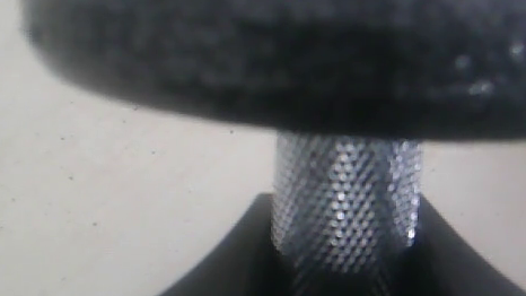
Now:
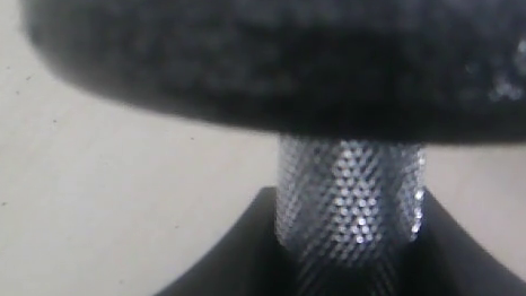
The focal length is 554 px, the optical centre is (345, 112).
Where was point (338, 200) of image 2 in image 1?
moved
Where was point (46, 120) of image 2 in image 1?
[147, 142]
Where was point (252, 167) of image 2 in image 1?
hidden
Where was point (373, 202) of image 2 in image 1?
moved
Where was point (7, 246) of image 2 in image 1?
[94, 257]
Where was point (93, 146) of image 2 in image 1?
[185, 172]
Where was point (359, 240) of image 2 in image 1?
moved
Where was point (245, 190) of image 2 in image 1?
hidden
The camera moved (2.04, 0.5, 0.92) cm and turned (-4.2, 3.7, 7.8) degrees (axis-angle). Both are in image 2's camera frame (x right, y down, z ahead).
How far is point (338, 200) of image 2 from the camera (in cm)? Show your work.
In image 1: it moved, so can't triangulate
Depth by eye ~ 9.8 cm
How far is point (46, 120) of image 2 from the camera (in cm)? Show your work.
In image 1: (147, 142)
Lens distortion: small
Corrected for the turn = (147, 142) rotated by (4.2, -3.7, -7.8) degrees = (110, 131)
Shift in x = 110 - 46 = 64 px
Pixels from centre = 110 - 345 = -235 px
Depth = (focal length * move right - pixels from centre * move ahead) / shift = (554 * 2.04 - (-235) * 0.92) / 64 = (1130.16 - (-216.2)) / 64 = 1346.36 / 64 = 21.0 cm
